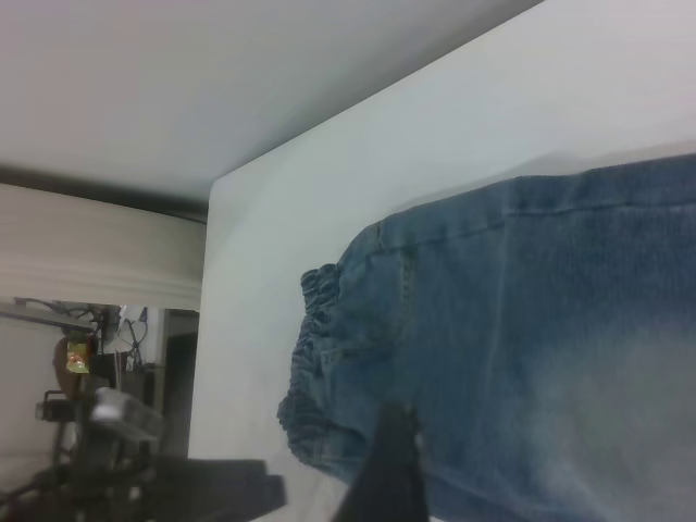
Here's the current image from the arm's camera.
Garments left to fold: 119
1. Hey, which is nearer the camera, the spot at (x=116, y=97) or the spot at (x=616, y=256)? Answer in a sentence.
Of the spot at (x=116, y=97) and the spot at (x=616, y=256), the lower depth value goes to the spot at (x=616, y=256).
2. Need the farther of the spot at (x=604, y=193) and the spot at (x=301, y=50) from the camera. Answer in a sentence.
Comparing how far the spot at (x=604, y=193) and the spot at (x=301, y=50) are from the camera, the farther is the spot at (x=301, y=50).
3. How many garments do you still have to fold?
119 garments
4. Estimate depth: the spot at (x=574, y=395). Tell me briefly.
The scene depth at the spot at (x=574, y=395) is 29.1 cm.
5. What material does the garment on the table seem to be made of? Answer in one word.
Denim
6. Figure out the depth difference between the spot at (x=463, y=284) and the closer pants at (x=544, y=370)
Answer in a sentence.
How much farther the spot at (x=463, y=284) is than the pants at (x=544, y=370) from the camera: 6.0 cm.
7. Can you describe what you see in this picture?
A pair of blue jeans with an elastic waist lies on a white table, with dark blurry gripper parts in the foreground and some cables and clutter off to the left.
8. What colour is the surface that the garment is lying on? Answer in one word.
White
